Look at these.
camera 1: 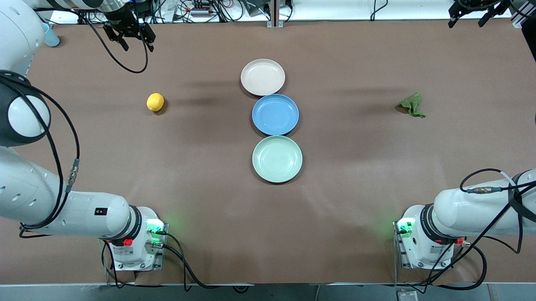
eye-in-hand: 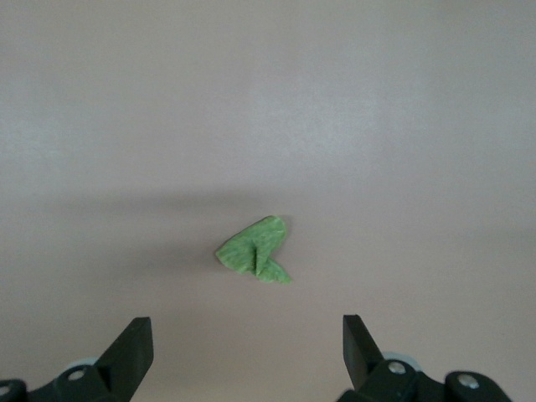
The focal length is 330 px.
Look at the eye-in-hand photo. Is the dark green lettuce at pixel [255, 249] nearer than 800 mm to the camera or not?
yes

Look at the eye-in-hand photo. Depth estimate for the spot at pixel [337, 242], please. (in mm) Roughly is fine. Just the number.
527

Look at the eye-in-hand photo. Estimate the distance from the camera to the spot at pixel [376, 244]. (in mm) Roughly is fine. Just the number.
528

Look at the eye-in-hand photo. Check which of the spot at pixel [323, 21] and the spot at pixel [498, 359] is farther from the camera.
spot at pixel [498, 359]

